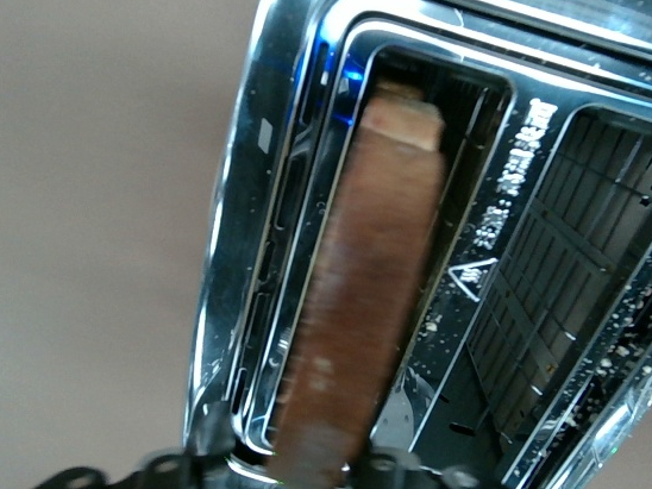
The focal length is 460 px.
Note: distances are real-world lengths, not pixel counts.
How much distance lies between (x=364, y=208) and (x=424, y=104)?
0.122 ft

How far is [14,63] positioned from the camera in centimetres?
29.5

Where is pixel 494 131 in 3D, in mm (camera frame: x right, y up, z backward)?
(43, 29, -119)

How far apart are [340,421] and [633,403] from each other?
99 millimetres

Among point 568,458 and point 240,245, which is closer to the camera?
point 240,245

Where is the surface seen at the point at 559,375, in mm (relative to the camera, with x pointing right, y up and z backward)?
(76, -42, -149)

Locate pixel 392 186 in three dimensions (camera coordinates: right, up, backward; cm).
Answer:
(1.4, 1.2, -9.8)

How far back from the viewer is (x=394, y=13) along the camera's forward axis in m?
0.109

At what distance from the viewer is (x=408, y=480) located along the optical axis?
11.4 centimetres

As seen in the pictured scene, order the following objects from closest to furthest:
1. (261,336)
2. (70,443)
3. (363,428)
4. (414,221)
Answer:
(414,221) < (363,428) < (261,336) < (70,443)

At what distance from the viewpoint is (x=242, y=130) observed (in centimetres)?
12.3

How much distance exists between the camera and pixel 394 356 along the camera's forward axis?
0.146 meters

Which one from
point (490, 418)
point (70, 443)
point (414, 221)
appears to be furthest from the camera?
point (70, 443)

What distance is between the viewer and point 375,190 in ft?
0.319

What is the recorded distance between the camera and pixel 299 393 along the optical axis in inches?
4.41

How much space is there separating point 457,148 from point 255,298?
73 millimetres

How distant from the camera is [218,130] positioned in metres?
0.304

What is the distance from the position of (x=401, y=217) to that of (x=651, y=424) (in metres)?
0.403

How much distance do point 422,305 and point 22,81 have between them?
12.11 inches

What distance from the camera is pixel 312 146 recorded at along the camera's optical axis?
123 mm

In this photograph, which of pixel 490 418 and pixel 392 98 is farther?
pixel 490 418

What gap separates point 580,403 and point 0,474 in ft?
1.796

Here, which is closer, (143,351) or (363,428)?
(363,428)
